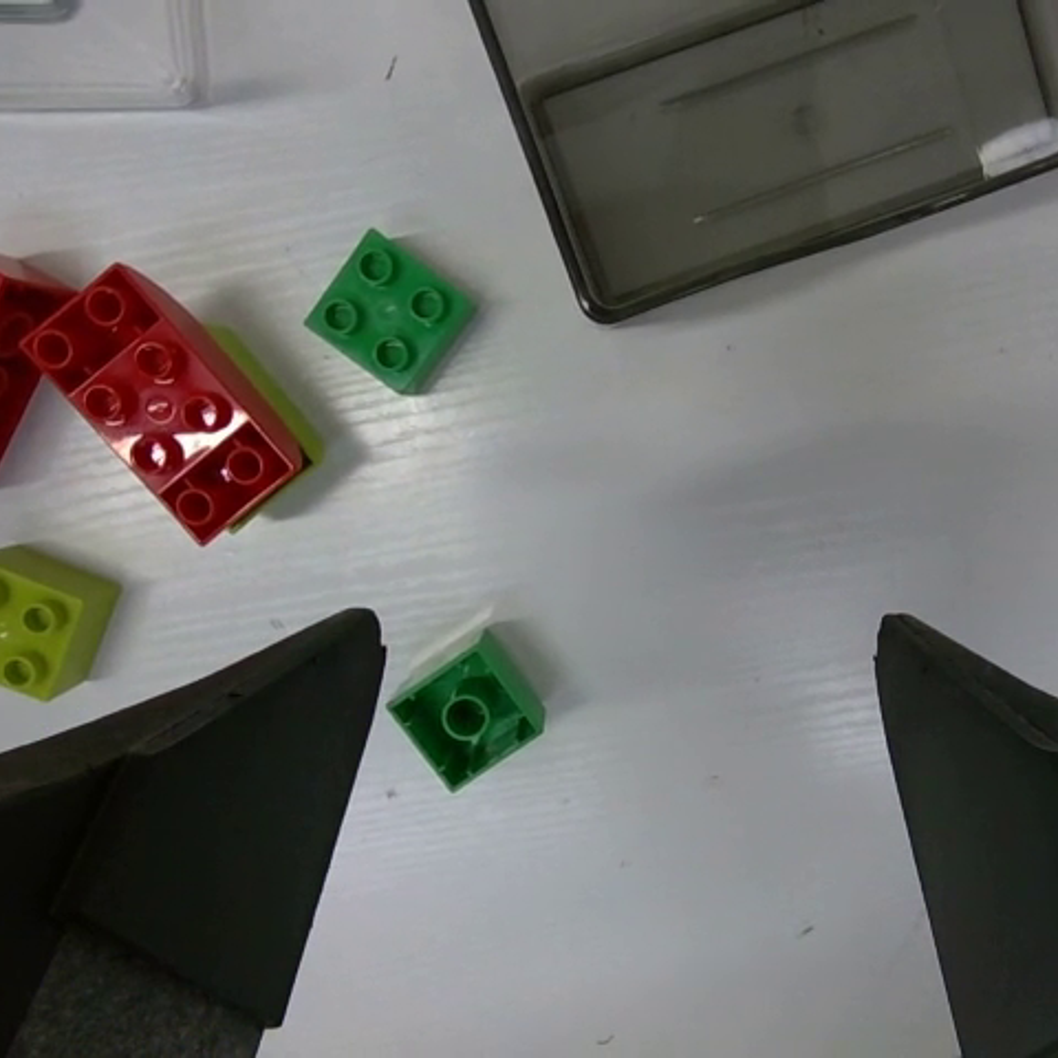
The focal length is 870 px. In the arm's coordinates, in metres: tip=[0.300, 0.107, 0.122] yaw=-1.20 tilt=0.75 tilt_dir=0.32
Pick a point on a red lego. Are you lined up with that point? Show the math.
Red lego: at (137, 364)
Spot straight below the gripper: (626, 541)
Offset right in the image: about -0.116 m
Offset up in the image: about 0.049 m
Image right, in the arm's axes = (cos(yaw), sin(yaw)) = (cos(-1.20), sin(-1.20)) = (0.362, -0.932)
Image up, in the arm's axes = (-sin(yaw), cos(yaw)) = (0.932, 0.362)
Move = offset right * image right + offset up * image up = -0.116 * (0.362, -0.932) + 0.049 * (0.932, 0.362) = (0.004, 0.126) m
New position = tip + move = (0.300, 0.107) + (0.004, 0.126) = (0.304, 0.233) m
Distance to move = sqrt(0.004^2 + 0.126^2) = 0.126 m
Lined up (within 0.02 m)? 0.126 >= 0.02, so no
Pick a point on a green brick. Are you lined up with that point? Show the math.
Green brick: at (29, 616)
Spot straight below the gripper: (626, 541)
Offset right in the image: about -0.161 m
Offset up in the image: about -0.016 m
Image right, in the arm's axes = (cos(yaw), sin(yaw)) = (cos(-1.20), sin(-1.20)) = (0.362, -0.932)
Image up, in the arm's axes = (-sin(yaw), cos(yaw)) = (0.932, 0.362)
Move = offset right * image right + offset up * image up = -0.161 * (0.362, -0.932) + (-0.016) * (0.932, 0.362) = (-0.073, 0.144) m
New position = tip + move = (0.300, 0.107) + (-0.073, 0.144) = (0.227, 0.251) m
Distance to move = sqrt((-0.073)^2 + 0.144^2) = 0.161 m
Lined up (within 0.02 m)? 0.161 >= 0.02, so no
